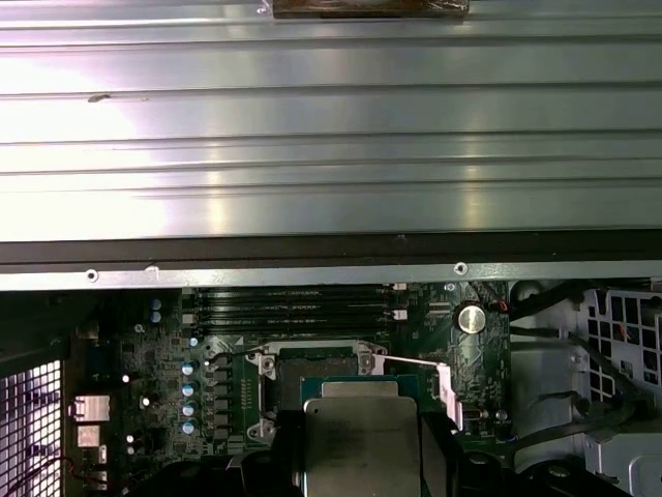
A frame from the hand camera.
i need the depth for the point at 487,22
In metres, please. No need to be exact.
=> 0.34 m from the camera.
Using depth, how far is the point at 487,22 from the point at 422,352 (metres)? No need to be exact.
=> Just about 0.28 m.
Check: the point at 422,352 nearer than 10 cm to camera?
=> no
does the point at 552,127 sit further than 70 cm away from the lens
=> no
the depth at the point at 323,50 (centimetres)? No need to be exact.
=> That's 33 cm.
